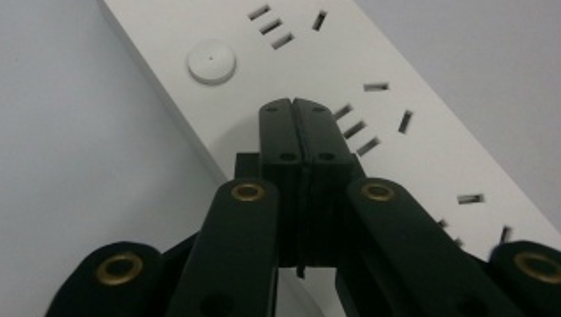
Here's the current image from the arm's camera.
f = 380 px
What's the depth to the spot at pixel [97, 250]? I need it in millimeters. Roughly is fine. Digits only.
63

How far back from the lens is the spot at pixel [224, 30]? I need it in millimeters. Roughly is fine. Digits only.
121

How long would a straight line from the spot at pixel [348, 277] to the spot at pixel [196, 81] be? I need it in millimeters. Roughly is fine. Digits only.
72

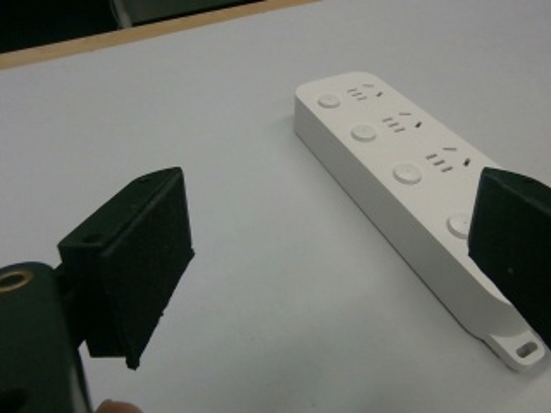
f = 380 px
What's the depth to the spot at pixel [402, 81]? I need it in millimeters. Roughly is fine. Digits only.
333

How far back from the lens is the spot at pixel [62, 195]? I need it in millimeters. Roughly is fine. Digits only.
250

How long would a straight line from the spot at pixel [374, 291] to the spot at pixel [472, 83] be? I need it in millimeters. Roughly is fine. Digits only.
247

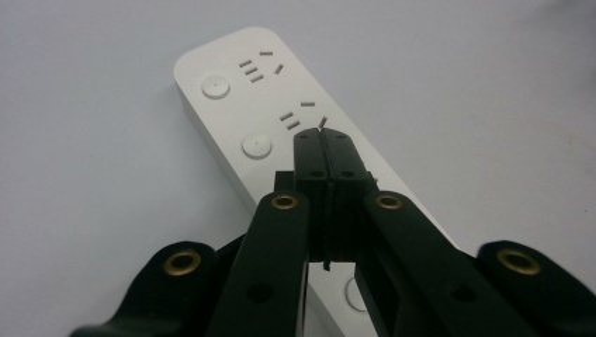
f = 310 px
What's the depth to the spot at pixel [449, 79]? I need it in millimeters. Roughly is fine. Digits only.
226

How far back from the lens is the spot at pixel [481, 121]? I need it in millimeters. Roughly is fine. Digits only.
212

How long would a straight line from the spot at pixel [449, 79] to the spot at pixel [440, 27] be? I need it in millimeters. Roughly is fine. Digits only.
55

